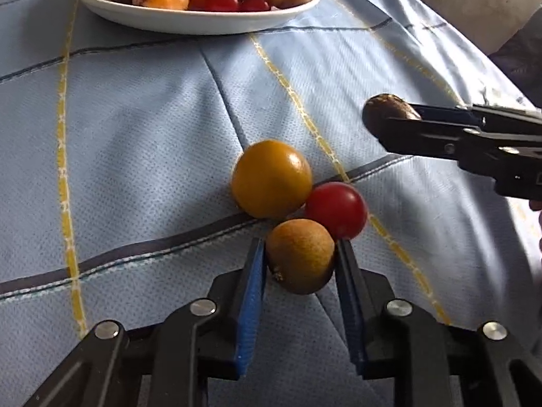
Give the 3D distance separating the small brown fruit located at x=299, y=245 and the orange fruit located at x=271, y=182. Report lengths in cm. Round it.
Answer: About 4 cm
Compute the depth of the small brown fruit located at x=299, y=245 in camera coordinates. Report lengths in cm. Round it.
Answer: About 11 cm
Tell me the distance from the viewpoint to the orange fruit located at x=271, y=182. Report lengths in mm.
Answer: About 137 mm
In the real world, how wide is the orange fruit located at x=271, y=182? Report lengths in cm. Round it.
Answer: About 4 cm
